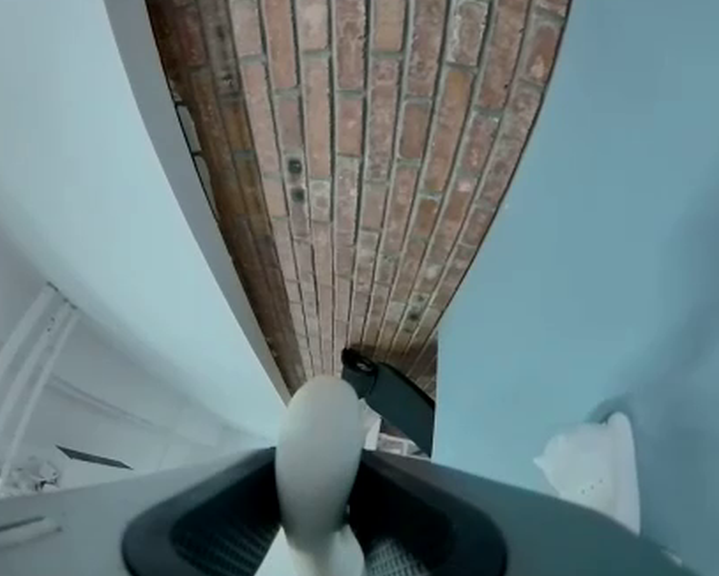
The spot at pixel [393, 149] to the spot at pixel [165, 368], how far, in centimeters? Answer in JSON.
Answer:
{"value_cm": 214.8}
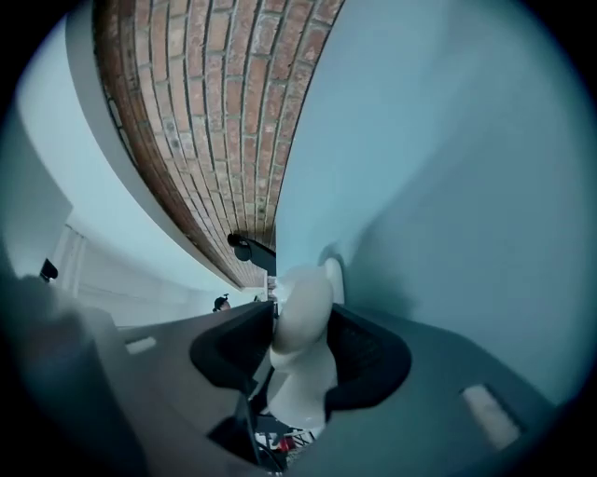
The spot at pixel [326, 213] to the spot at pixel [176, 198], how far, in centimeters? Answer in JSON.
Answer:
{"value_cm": 82.5}
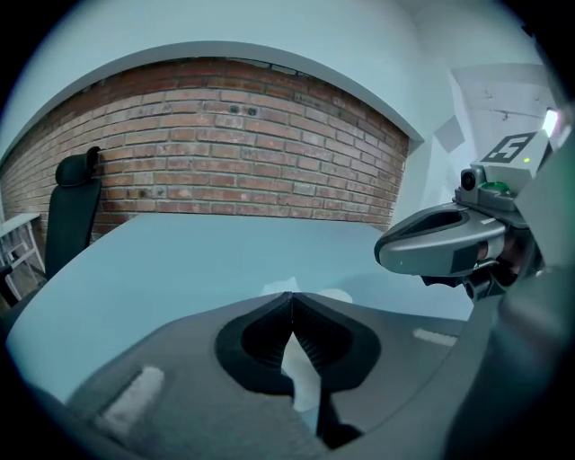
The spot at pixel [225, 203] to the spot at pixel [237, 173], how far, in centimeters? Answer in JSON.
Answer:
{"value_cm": 13.4}
